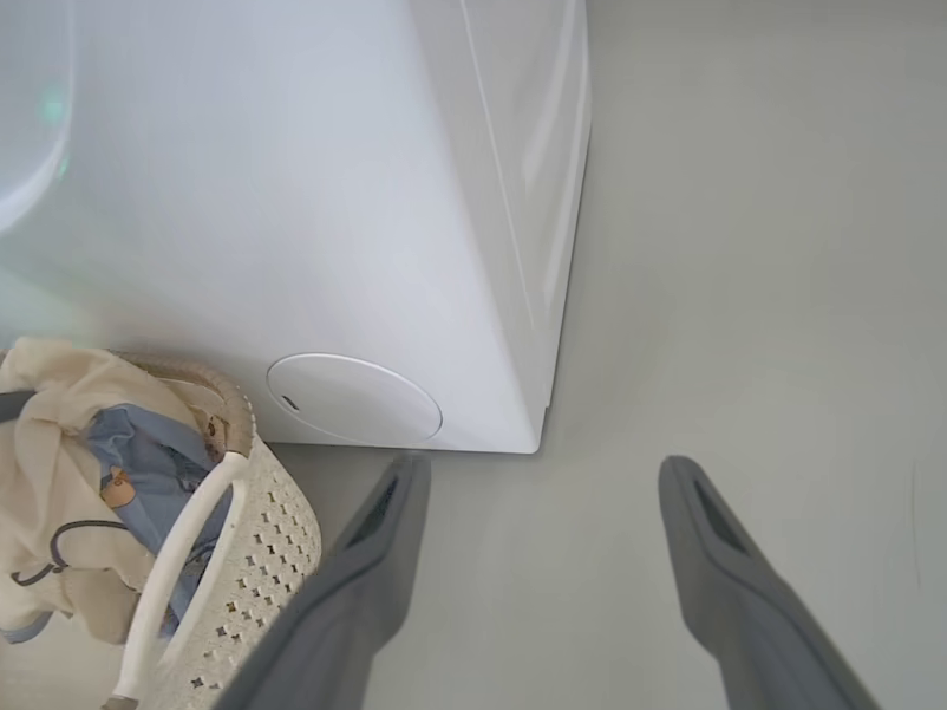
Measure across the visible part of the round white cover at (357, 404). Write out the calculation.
Real size ≈ 10.7 cm
Edge pixels: (266, 374), (437, 431)
Size in the image = √((437 − 266)² + (431 − 374)²) = 180 px
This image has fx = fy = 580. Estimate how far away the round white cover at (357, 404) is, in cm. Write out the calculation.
Depth = focal length × real size ÷ size in the image = 580 × 10.7 ÷ 180 = 34.5 cm
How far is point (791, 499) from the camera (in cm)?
35.7
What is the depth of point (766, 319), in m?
0.437
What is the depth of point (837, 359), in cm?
40.8
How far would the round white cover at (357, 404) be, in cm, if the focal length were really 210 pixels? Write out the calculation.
Depth = focal length × real size ÷ size in the image = 210 × 10.7 ÷ 180 = 12.5 cm
